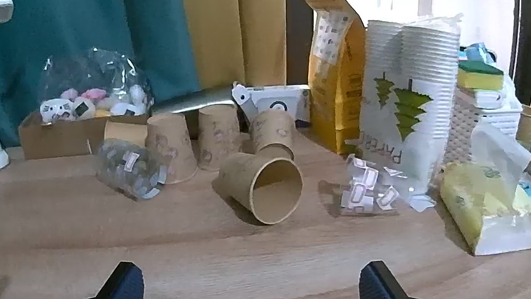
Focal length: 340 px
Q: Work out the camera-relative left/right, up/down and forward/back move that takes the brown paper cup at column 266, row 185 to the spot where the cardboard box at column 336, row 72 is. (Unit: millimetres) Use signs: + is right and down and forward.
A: (107, -163, 71)
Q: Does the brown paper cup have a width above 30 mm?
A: yes
